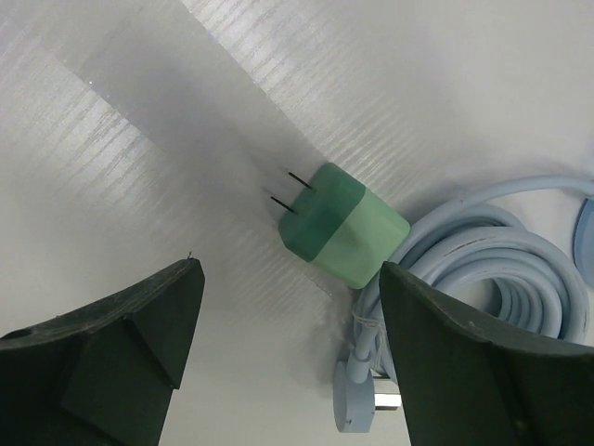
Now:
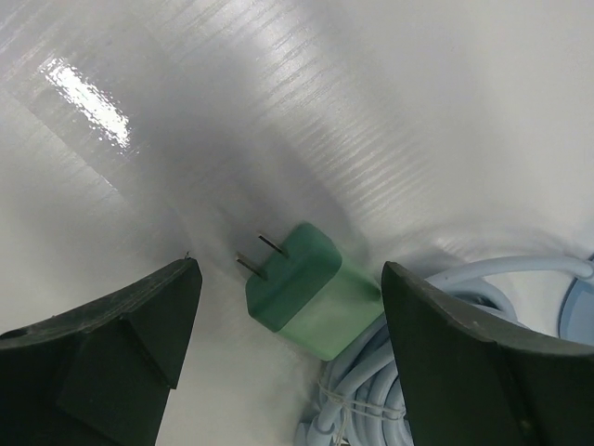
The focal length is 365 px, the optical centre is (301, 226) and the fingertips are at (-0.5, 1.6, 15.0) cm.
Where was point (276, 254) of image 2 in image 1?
[305, 189]
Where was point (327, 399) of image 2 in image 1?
[361, 329]
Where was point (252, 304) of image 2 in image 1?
[287, 236]
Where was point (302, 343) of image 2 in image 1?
[334, 272]
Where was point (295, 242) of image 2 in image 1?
[321, 179]
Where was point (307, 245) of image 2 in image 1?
[331, 183]
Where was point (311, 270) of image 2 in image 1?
[336, 204]
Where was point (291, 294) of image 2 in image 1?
[322, 222]
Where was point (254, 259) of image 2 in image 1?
[286, 196]
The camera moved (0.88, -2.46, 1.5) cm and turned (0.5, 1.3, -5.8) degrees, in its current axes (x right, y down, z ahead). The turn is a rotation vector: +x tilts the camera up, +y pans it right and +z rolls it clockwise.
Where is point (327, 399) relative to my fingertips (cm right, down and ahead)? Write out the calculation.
In image 1: (361, 329)
Lens distortion: small
With the camera's turn undone = (361, 329) rotated by (-0.5, -1.3, 5.8) degrees = (342, 337)
Disparity in y = 337 − 399 = -62 px
Pixels from centre = 337 − 226 = 111 px
Depth = (focal length × move down − pixels from centre × move ahead) ÷ disparity = (365 × (-2.46) − 111 × 1.5) ÷ (-62) = (-897.9 − 166.5) ÷ (-62) = -1064.4 ÷ (-62) = 17.2 cm
Right of the camera = (x − centre x) × depth ÷ focal length = (327 − 301) × 17.2 ÷ 365 = 1.2 cm
Down from the camera = (y − centre y) × depth ÷ focal length = (399 − 226) × 17.2 ÷ 365 = 8.2 cm
Offset = (right, down, depth) − fingertips = (1.2, 8.2, 17.2) − (-0.5, 1.6, 15.0) = (1.7, 6.6, 2.2) cm
Between the fingers? no
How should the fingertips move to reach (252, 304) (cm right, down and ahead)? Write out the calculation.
In image 1: (287, 236)
Lens distortion: small
With the camera's turn undone = (287, 236) rotated by (-0.5, -1.3, 5.8) degrees = (278, 237)
Disparity in y = 237 − 304 = -67 px
Pixels from centre = 237 − 226 = 11 px
Depth = (focal length × move down − pixels from centre × move ahead) ÷ disparity = (365 × (-2.46) − 11 × 1.5) ÷ (-67) = (-897.9 − 16.5) ÷ (-67) = -914.4 ÷ (-67) = 13.6 cm
Right of the camera = (x − centre x) × depth ÷ focal length = (252 − 301) × 13.6 ÷ 365 = -1.8 cm
Down from the camera = (y − centre y) × depth ÷ focal length = (304 − 226) × 13.6 ÷ 365 = 2.9 cm
Offset = (right, down, depth) − fingertips = (-1.8, 2.9, 13.6) − (-0.5, 1.6, 15.0) = (-1.3, 1.3, -1.4) cm
Between the fingers? yes
